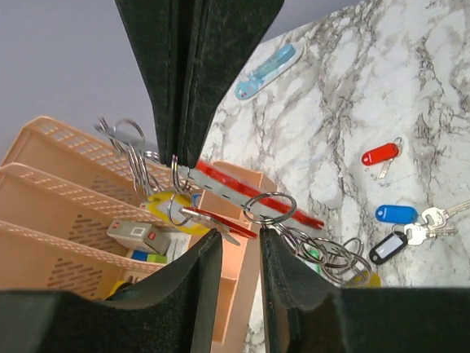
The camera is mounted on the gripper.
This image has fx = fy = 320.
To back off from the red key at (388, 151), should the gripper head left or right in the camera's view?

left

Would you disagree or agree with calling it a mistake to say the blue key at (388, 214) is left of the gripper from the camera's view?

agree

